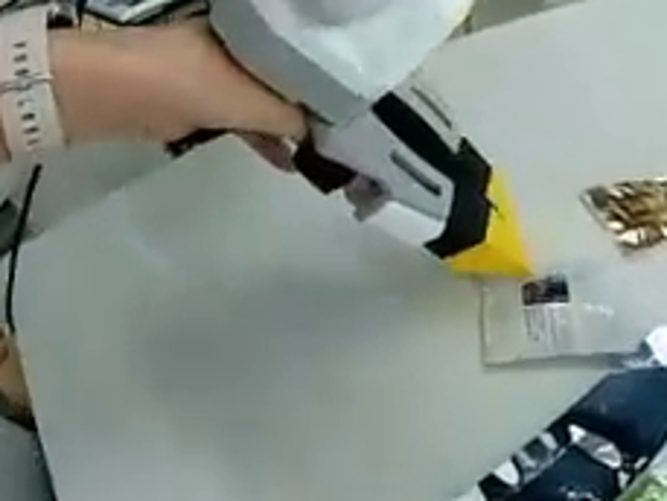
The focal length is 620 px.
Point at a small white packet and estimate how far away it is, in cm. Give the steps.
Pixel: (551, 316)
Endpoints: (480, 322), (620, 311)
Apparent span = √((620 - 480)² + (322 - 311)²) = 140 px
True span ≈ 6.5 cm
Distance from the camera = focal length × true span / apparent span = 620 × 6.5 / 140 = 28.8 cm
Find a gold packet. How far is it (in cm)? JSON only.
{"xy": [642, 208], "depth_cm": 32.1}
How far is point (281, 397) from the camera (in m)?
0.263
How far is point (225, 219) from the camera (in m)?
0.379
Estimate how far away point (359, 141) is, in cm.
21.5
